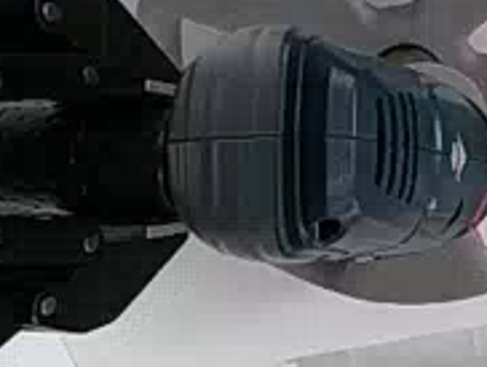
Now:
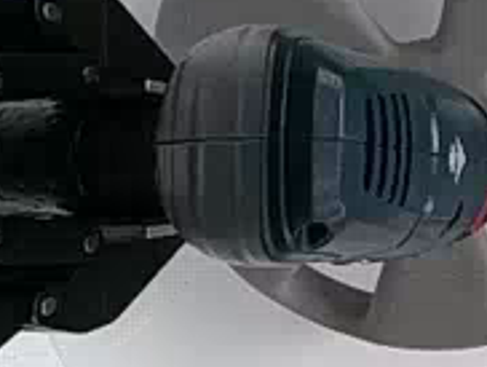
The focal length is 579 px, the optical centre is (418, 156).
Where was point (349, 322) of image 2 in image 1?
[333, 278]
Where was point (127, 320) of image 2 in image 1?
hidden
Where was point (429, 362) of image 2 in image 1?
[408, 322]
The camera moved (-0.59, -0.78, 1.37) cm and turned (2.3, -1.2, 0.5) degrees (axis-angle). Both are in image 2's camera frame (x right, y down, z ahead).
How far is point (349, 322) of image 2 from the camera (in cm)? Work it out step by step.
In image 1: (333, 278)
Lens distortion: small
Without the rotation = (333, 278) rotated by (-2.3, 1.2, -0.5) degrees = (346, 303)
Disparity in y = 303 − 322 = -19 px
Pixels from centre = 303 − 156 = 147 px
Depth = (focal length × move down − pixels from centre × move ahead) / disparity = (579 × (-0.78) − 147 × 1.37) / (-19) = (-451.62 − 201.39) / (-19) = -653.01 / (-19) = 34.4 cm
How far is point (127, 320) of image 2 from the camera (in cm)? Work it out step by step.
In image 1: hidden, so can't triangulate
Estimated depth ≈ 41.8 cm
